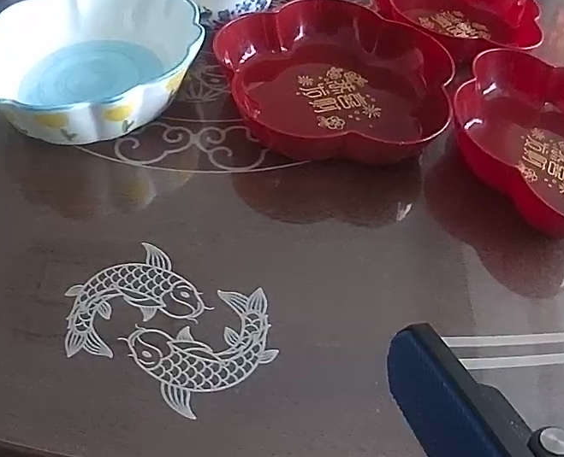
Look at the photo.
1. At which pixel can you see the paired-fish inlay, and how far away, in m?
(172,324), 0.270 meters
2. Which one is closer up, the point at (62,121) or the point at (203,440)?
point at (203,440)
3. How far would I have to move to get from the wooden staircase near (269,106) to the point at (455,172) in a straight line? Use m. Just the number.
Not in view
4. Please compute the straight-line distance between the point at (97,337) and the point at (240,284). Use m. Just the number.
0.082
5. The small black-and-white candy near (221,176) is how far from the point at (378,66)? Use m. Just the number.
Not visible
